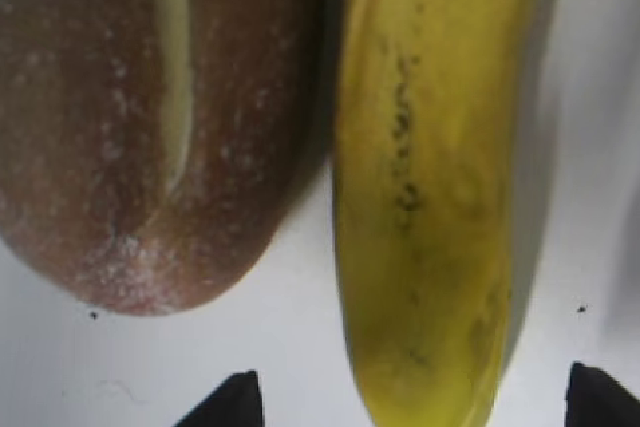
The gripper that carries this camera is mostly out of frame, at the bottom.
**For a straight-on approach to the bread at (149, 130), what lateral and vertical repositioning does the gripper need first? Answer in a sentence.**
2 inches to the left and 2 inches up should do it.

